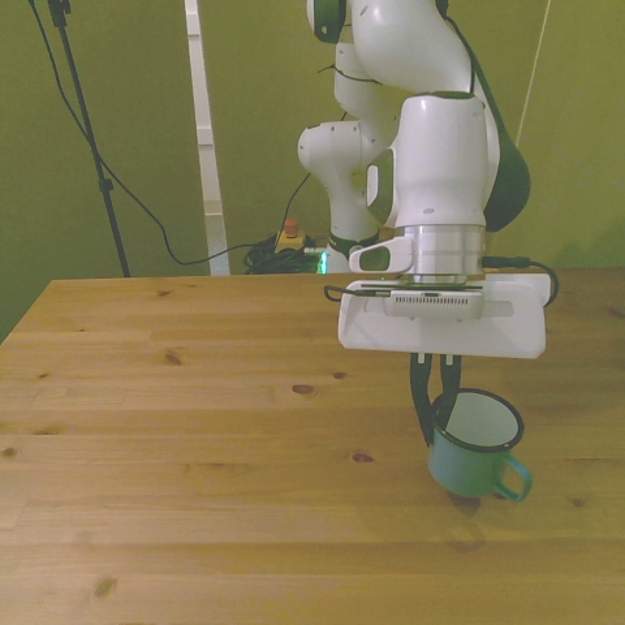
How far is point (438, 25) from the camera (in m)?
0.618
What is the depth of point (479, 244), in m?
0.484
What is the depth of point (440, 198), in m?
0.472
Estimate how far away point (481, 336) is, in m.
0.492
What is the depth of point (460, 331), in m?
0.499
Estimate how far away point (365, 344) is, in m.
0.536
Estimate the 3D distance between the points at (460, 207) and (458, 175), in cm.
2.9
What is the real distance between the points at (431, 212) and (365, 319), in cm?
12.6
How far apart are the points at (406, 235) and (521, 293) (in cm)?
11.8
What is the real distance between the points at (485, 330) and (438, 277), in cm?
6.7
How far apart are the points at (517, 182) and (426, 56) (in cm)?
20.0
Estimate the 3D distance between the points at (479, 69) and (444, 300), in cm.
31.1
